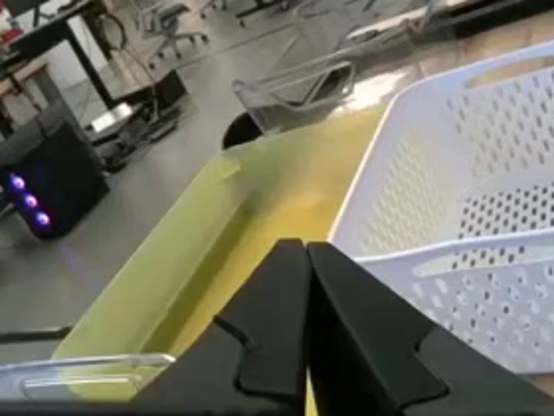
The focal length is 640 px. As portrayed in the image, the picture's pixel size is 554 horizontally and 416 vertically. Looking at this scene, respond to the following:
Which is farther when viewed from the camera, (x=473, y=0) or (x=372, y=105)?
(x=473, y=0)

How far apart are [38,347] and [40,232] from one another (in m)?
1.26

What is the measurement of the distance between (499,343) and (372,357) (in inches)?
9.43

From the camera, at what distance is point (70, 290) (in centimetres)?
290.0

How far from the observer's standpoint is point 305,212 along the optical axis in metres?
0.55

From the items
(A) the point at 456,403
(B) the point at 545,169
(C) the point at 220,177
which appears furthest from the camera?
(C) the point at 220,177

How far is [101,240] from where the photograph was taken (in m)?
3.28

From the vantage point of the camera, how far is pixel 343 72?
807mm

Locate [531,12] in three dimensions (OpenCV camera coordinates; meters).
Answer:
(0.297, -0.229, 0.747)

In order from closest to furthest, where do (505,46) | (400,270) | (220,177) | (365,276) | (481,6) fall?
1. (365,276)
2. (400,270)
3. (220,177)
4. (505,46)
5. (481,6)

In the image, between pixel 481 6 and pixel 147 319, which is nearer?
pixel 147 319

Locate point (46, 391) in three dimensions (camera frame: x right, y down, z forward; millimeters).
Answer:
(-133, 105, 369)

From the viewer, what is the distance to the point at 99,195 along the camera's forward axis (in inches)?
154.40

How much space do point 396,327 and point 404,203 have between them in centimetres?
33.4

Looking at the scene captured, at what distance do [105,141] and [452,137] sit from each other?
4.33m

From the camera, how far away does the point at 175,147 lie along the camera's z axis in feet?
13.33

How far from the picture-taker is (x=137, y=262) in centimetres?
47.9

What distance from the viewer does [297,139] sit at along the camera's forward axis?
0.55 meters

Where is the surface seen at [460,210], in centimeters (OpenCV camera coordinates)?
(12.5, 0.2, 44.4)

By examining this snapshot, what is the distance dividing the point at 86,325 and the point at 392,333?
0.38m

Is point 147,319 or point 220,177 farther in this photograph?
point 220,177

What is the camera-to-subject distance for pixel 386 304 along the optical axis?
82mm
